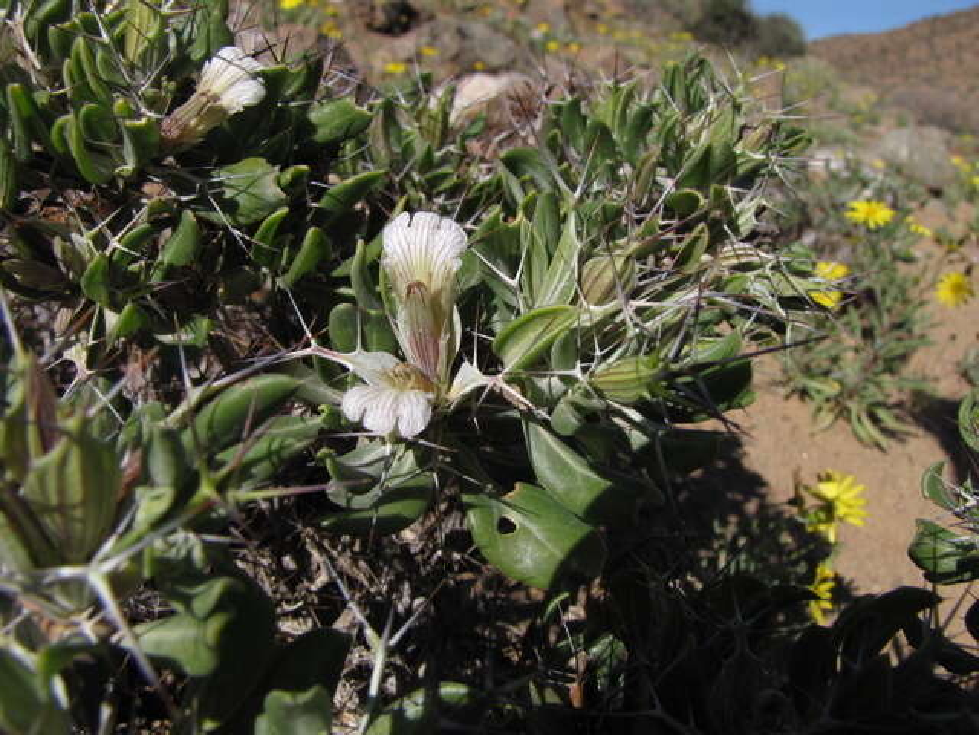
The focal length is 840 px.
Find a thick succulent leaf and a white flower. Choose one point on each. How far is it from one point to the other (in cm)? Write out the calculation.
Thick succulent leaf: at (534, 538), depth ≈ 16.8 cm
White flower: at (424, 287), depth ≈ 16.5 cm
Offset across the image ≈ 5.4 cm
Depth offset = 16.8 − 16.5 = 0.3 cm
Total distance = √(offset across the image² + depth offset²) = √(5.4² + 0.3²) = 5.4 cm
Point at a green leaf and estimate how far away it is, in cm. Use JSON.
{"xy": [216, 642], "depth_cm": 13.4}
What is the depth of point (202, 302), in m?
0.20
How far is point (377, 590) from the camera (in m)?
0.22
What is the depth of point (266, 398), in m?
0.15
